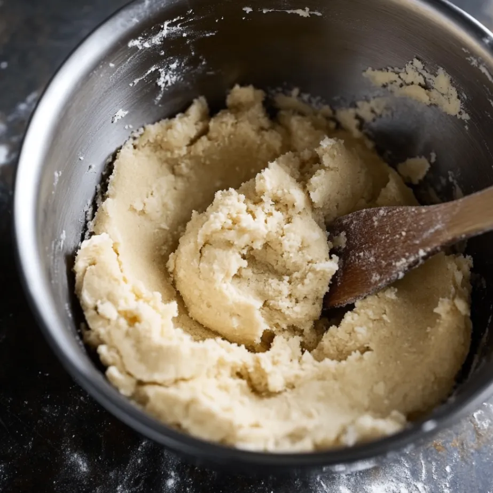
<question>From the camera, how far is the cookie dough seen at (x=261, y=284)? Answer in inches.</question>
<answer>14.5 in</answer>
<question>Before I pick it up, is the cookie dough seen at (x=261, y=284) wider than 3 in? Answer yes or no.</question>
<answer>yes</answer>
